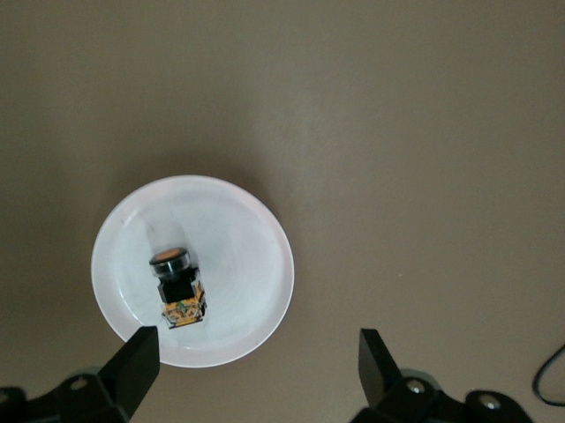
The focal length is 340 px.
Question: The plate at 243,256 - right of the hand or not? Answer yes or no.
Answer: No

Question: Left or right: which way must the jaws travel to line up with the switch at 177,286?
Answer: left

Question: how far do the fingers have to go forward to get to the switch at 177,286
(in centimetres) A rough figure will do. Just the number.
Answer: 13

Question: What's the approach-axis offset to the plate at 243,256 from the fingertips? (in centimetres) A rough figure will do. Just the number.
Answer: 16

